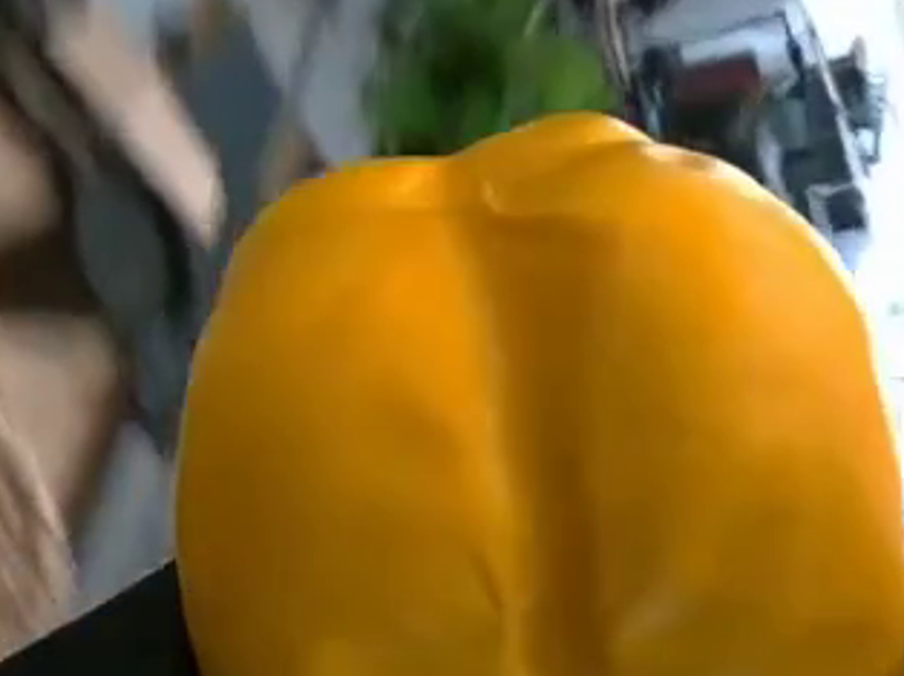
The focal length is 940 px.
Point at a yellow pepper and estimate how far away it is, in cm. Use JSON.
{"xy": [548, 542], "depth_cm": 7.0}
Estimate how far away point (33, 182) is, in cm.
66.0
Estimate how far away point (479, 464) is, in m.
0.069
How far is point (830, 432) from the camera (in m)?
0.072
